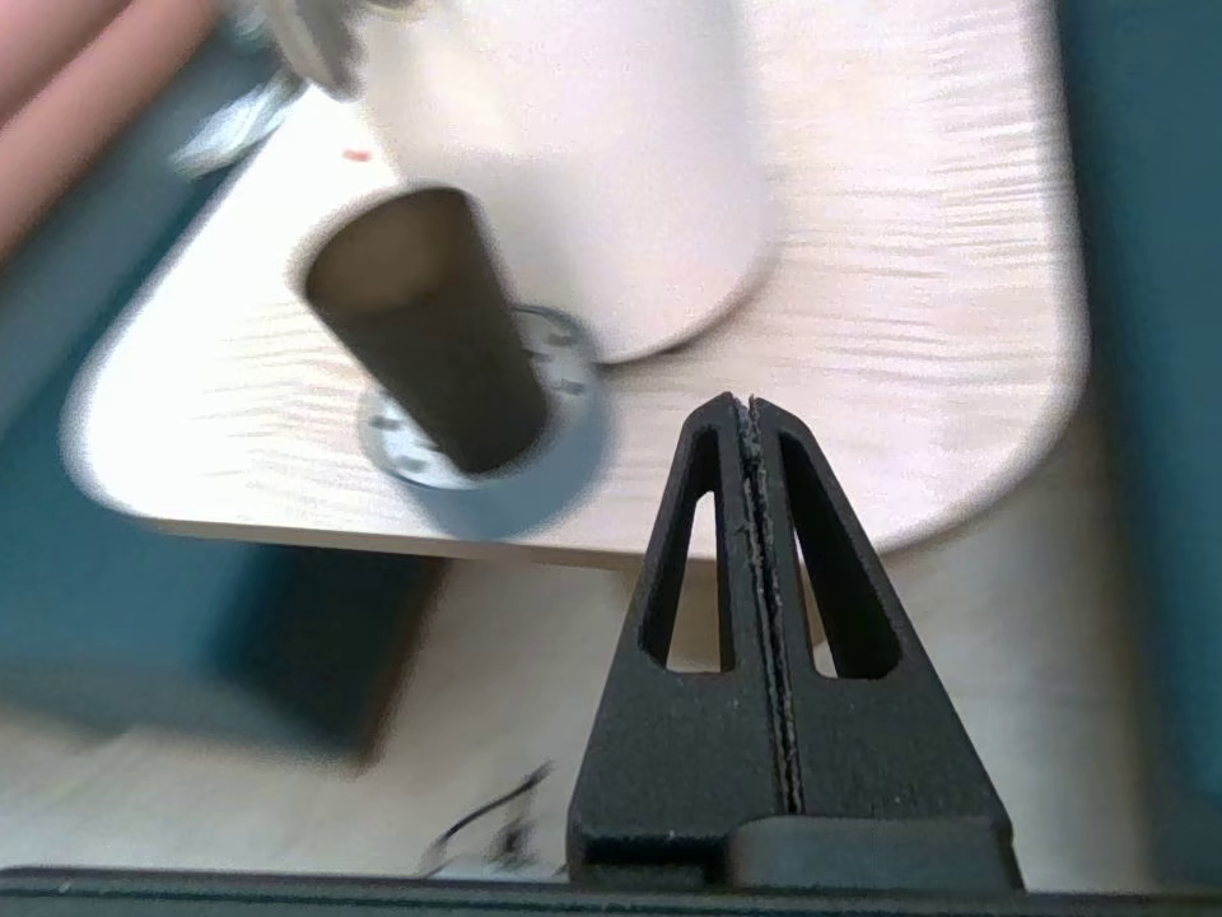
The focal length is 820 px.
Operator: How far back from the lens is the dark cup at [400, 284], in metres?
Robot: Roughly 0.32 m from the viewpoint.
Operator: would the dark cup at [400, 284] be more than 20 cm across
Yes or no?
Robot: no
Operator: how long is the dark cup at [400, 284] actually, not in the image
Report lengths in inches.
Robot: 5 in, roughly.
